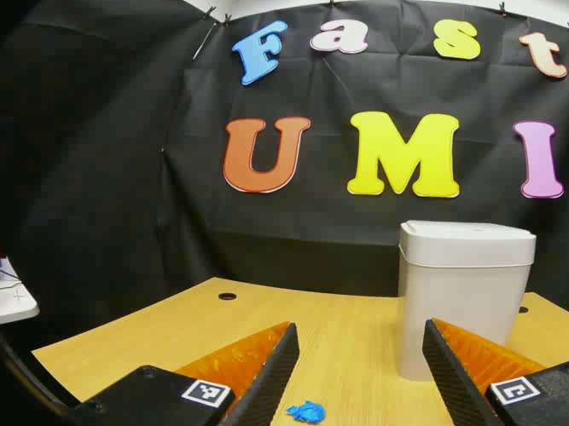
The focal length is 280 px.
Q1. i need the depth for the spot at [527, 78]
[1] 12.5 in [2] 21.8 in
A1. [2]

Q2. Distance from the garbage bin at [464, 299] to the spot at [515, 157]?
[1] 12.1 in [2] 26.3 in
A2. [2]

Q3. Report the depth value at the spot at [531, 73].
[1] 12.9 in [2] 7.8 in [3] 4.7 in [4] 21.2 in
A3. [4]

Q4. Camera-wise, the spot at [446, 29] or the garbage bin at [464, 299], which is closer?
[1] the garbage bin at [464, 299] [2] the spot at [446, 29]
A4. [1]

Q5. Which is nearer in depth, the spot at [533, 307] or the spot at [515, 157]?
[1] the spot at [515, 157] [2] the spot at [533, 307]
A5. [2]

